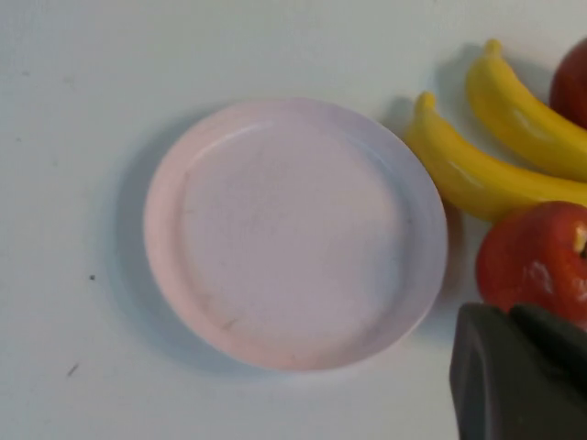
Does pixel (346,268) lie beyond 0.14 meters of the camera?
yes
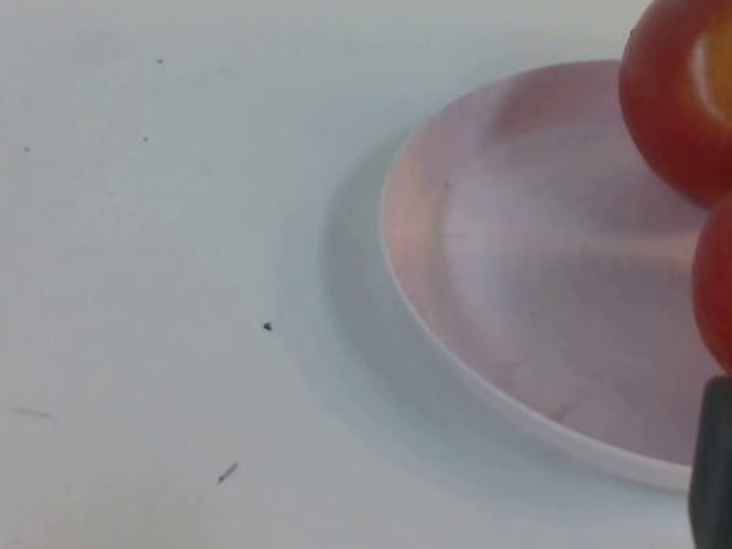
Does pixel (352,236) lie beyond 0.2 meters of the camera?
yes
